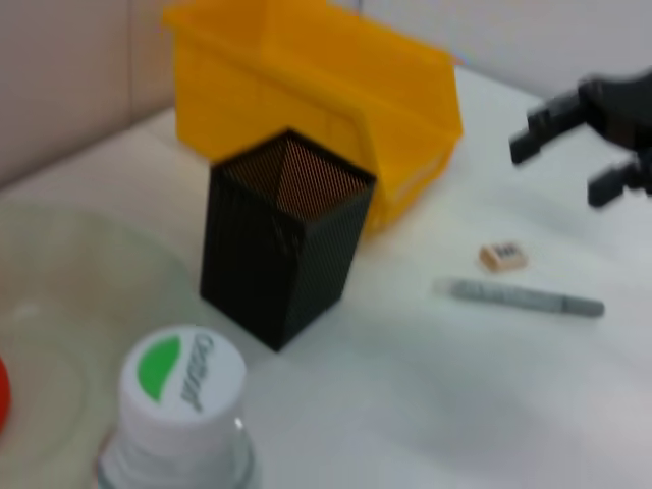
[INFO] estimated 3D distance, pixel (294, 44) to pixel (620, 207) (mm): 346
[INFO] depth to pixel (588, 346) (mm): 449
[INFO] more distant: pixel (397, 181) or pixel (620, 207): pixel (620, 207)
